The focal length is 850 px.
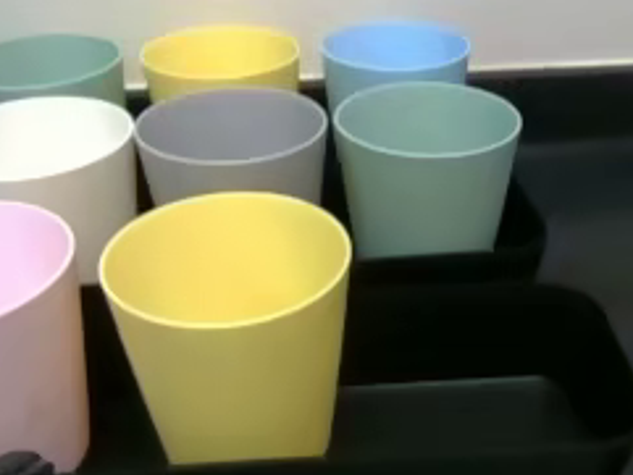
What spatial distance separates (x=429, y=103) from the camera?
0.39 metres

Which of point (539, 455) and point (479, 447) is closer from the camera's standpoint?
point (539, 455)

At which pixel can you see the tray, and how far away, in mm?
(495, 455), 250 mm

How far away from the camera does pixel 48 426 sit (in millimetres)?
282

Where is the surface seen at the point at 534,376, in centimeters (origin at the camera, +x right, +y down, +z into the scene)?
(8.8, 5.6, 33.2)

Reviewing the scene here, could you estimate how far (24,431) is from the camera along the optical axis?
0.28 m

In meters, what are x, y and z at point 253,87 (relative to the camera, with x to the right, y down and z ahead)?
(-0.027, -0.067, 0.389)

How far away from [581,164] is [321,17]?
17.5 cm

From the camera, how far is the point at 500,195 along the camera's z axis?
34.8cm

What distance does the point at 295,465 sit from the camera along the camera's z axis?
0.25 m

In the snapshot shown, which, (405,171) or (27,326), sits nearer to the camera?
(27,326)

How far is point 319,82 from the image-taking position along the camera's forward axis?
49.4 cm

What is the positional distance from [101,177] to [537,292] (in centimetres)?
17.5

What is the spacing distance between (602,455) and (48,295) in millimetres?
173

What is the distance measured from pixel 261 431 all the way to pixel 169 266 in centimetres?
6.3

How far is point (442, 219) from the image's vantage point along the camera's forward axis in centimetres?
33.6

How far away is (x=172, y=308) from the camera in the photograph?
28.7cm
